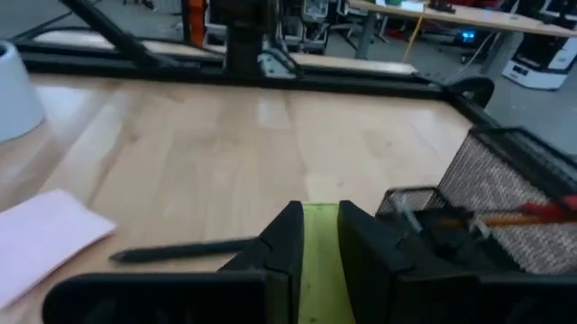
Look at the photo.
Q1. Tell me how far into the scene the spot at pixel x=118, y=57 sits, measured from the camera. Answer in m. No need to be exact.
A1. 0.43 meters

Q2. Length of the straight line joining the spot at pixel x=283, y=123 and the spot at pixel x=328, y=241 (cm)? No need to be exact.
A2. 30 centimeters

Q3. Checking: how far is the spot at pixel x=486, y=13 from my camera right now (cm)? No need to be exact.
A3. 237 centimeters

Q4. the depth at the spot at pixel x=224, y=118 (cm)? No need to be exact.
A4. 37 centimeters

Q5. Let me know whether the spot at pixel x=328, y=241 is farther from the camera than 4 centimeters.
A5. Yes

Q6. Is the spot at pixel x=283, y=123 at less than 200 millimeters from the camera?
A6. No

